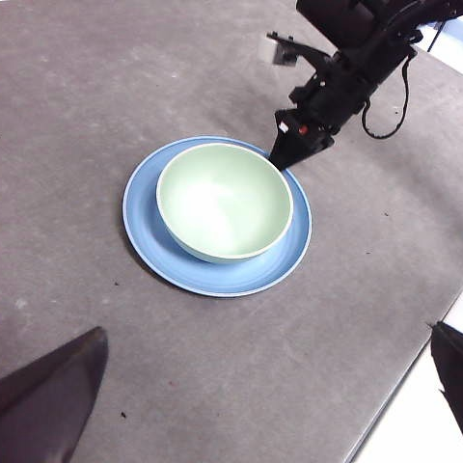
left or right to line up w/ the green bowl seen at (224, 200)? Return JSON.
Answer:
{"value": "left"}
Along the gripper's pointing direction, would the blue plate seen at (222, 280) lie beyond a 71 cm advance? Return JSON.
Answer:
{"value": false}
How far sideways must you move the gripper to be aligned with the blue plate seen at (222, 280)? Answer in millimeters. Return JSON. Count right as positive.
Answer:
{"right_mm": -51}
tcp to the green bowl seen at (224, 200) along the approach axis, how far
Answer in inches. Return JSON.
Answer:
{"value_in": 15.3}
